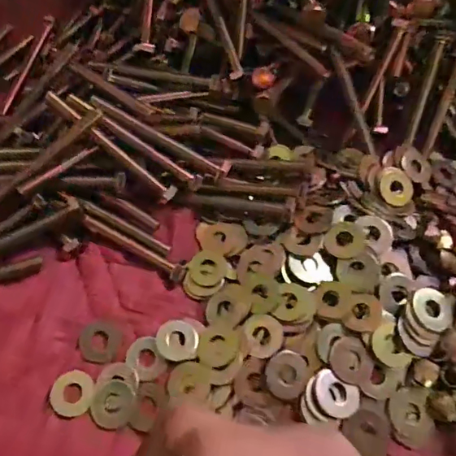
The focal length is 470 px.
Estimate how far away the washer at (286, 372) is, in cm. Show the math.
Opposite edges: (286, 349), (286, 401)
True span ≈ 2.9 cm
Apparent span = 401 − 349 = 52 px
Distance from the camera = focal length × true span / apparent span = 470 × 2.9 / 52 = 26.2 cm
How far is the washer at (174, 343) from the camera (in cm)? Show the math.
Opposite edges: (154, 340), (199, 340)
True span ≈ 2.6 cm
Apparent span = 199 − 154 = 45 px
Distance from the camera = focal length × true span / apparent span = 470 × 2.6 / 45 = 27.2 cm
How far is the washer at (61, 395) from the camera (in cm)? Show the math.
Opposite edges: (72, 370), (72, 418)
True span ≈ 2.7 cm
Apparent span = 418 − 370 = 48 px
Distance from the camera = focal length × true span / apparent span = 470 × 2.7 / 48 = 26.4 cm
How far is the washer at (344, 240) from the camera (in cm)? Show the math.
Opposite edges: (323, 241), (366, 240)
True span ≈ 2.7 cm
Apparent span = √((366 − 323)² + (241 − 240)²) = 43 px
Distance from the camera = focal length × true span / apparent span = 470 × 2.7 / 43 = 29.5 cm
